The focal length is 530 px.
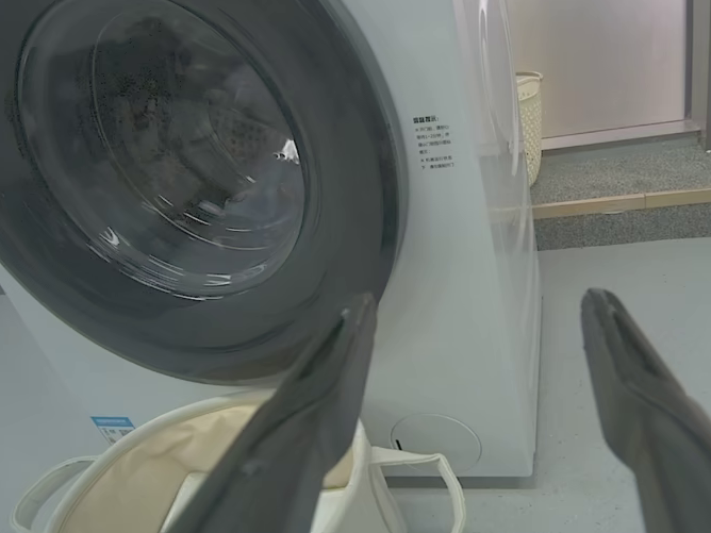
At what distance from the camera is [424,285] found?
0.528m

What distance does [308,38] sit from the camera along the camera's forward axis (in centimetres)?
40.6

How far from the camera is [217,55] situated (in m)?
0.500

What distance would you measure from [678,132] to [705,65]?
184mm

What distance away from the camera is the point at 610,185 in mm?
1092

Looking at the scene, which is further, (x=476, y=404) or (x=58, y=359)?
(x=58, y=359)

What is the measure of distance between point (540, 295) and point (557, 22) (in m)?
0.721

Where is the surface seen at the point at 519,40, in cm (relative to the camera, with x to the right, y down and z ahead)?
(39.9, -56.2, 122.4)

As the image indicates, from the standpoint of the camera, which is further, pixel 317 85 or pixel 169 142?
pixel 169 142

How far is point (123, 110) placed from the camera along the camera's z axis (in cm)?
59.4

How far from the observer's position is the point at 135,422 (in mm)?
799

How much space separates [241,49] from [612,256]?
2.912ft

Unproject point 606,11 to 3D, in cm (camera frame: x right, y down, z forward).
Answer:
(59.3, -61.9, 113.7)

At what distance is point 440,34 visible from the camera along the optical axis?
403 mm

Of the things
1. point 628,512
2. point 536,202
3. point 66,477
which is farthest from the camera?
point 536,202

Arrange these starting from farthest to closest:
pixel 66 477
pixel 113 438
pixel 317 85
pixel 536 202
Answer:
pixel 536 202, pixel 113 438, pixel 66 477, pixel 317 85

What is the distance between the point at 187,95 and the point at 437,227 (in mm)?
277

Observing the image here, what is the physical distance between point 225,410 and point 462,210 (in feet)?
1.214

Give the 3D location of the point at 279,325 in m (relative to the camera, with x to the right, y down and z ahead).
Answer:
(-0.074, 0.059, 0.569)

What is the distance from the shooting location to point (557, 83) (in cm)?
125.9

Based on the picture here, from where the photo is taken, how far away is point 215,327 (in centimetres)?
60.6

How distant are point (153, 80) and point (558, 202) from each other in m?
0.834

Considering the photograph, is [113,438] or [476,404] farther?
[113,438]
